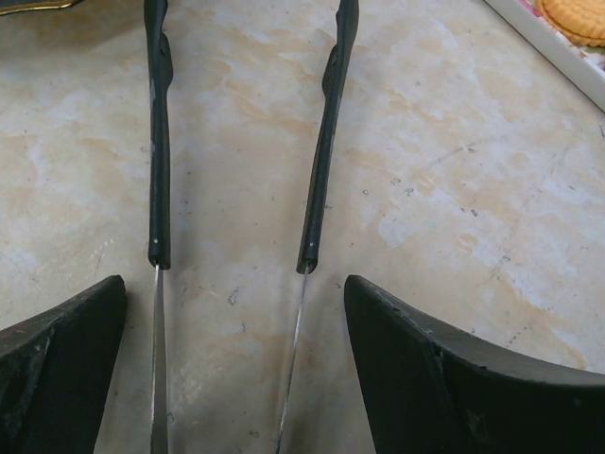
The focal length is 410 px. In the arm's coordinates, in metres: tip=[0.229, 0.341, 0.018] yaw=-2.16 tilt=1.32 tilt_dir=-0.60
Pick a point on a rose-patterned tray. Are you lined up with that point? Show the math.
Rose-patterned tray: at (579, 61)
Where the gripper would land, going straight down: (235, 291)
Gap right in the picture ~ 0.159 m
Gap up in the picture ~ 0.108 m
Picture right, in the arm's axes = (cos(yaw), sin(yaw)) = (cos(-2.16), sin(-2.16)) = (-0.556, -0.831)
Picture up, in the arm's axes = (-sin(yaw), cos(yaw)) = (0.831, -0.556)
Move = gap right * picture right + gap up * picture up = 0.159 * (-0.556, -0.831) + 0.108 * (0.831, -0.556) = (0.001, -0.192) m
Target = tip + move = (0.229, 0.341) + (0.001, -0.192) = (0.230, 0.149) m
Length of the move = sqrt(0.001**2 + (-0.192)**2) = 0.192 m
Lined up (within 0.02 m)? 0.192 >= 0.02, so no
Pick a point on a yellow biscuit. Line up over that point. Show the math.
Yellow biscuit: at (601, 19)
Where the gripper would land, going straight down: (235, 291)
Gap right in the picture ~ 0.180 m
Gap up in the picture ~ 0.134 m
Picture right, in the arm's axes = (cos(yaw), sin(yaw)) = (cos(-2.16), sin(-2.16)) = (-0.556, -0.831)
Picture up, in the arm's axes = (-sin(yaw), cos(yaw)) = (0.831, -0.556)
Move = gap right * picture right + gap up * picture up = 0.180 * (-0.556, -0.831) + 0.134 * (0.831, -0.556) = (0.011, -0.224) m
Target = tip + move = (0.229, 0.341) + (0.011, -0.224) = (0.240, 0.117) m
Length of the move = sqrt(0.011**2 + (-0.224)**2) = 0.224 m
Already lined up (within 0.02 m)? 0.224 >= 0.02, so no
